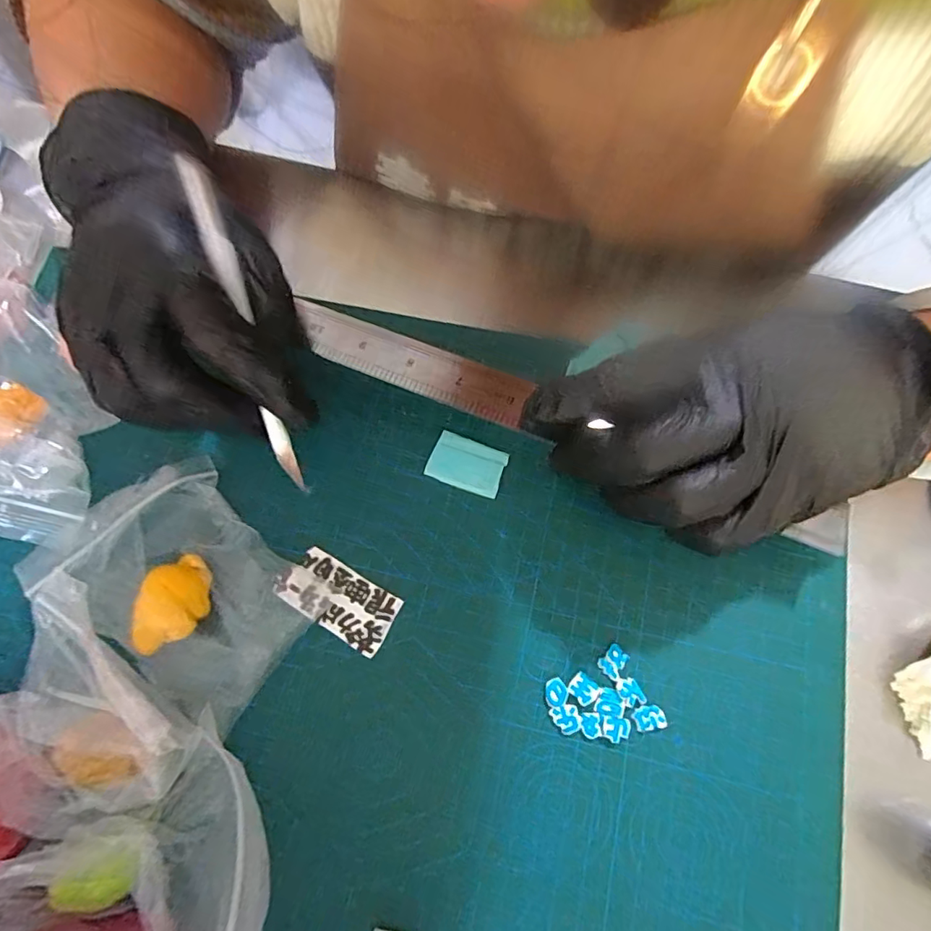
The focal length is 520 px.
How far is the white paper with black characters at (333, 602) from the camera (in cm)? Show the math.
Edge pixels: (290, 569), (389, 631)
Physical size ≈ 5.5 cm
Size in the image = √((389 − 290)² + (631 − 569)²) = 117 px
Distance = focal length × physical size ÷ size in the image = 520 × 5.5 ÷ 117 = 24.4 cm
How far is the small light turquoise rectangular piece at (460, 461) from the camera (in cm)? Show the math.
Edge pixels: (431, 453), (501, 480)
Physical size ≈ 3.8 cm
Size in the image = √((501 − 431)² + (480 − 453)²) = 75 px
Distance = focal length × physical size ÷ size in the image = 520 × 3.8 ÷ 75 = 26.3 cm
